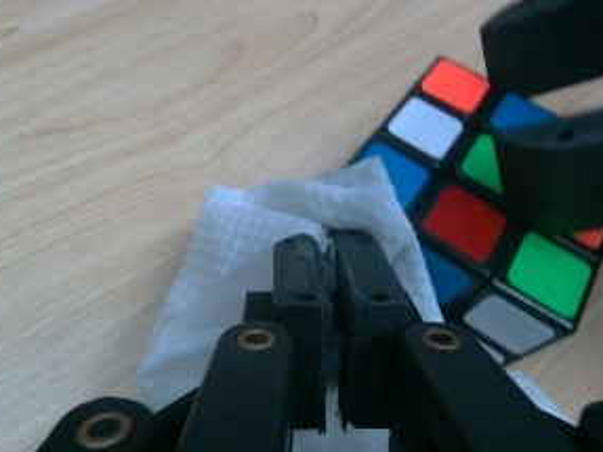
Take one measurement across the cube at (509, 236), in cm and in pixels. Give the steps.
Actual size ≈ 6.9 cm
Opposite edges: (422, 75), (563, 336)
Size in the image = sqrt((563 - 422)^2 + (336 - 75)^2) = 297 px
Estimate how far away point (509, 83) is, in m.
0.12
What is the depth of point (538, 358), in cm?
14.2
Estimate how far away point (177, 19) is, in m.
0.20
